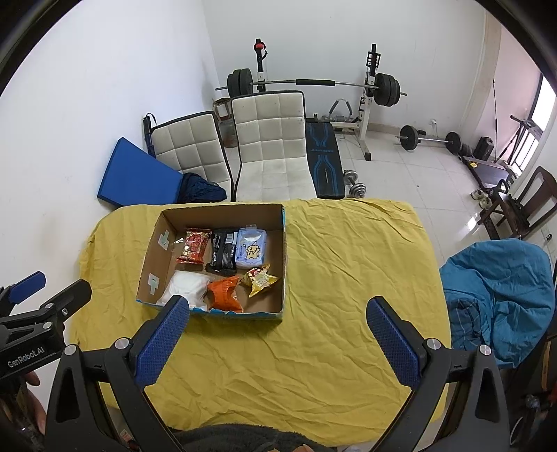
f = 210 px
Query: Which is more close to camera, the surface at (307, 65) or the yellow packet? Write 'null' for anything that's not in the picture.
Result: yellow packet
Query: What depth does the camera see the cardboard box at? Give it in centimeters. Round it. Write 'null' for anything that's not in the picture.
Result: 46
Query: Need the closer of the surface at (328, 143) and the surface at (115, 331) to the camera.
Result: surface at (115, 331)
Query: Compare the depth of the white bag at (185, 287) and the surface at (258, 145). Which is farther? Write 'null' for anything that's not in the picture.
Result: surface at (258, 145)
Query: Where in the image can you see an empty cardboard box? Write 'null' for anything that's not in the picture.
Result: null
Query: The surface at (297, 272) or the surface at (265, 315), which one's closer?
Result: surface at (265, 315)
